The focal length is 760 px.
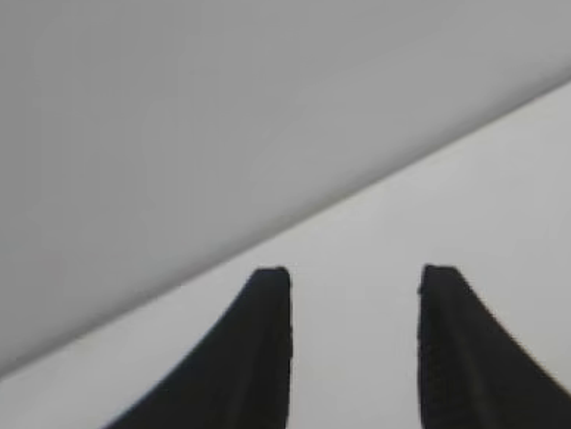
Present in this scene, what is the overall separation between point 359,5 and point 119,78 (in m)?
0.117

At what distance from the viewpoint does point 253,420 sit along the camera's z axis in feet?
0.291

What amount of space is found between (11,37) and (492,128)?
24.7 cm

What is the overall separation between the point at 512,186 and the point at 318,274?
4.33 inches

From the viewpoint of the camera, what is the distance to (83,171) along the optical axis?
0.371 meters

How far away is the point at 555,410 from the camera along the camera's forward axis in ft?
0.265

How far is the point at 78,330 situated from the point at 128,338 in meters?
0.032

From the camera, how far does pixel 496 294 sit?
351 mm

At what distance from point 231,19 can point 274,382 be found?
26.3 cm

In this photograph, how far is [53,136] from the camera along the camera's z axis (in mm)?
350

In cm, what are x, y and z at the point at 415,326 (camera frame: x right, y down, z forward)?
(6.0, 5.1, 35.2)

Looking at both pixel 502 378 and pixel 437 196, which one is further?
pixel 437 196

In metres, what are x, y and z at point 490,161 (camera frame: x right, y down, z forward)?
(0.110, -0.028, 0.400)

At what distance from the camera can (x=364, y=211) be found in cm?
40.3

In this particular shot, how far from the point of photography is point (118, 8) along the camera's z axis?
1.046 feet

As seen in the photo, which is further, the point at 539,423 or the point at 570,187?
the point at 570,187

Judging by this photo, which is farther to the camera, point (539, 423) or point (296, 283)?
point (296, 283)

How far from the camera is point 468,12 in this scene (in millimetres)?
385

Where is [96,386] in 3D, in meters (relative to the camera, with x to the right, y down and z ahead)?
(-0.089, 0.081, 0.381)

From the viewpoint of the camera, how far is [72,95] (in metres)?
0.339

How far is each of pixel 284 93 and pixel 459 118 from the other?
0.113 meters
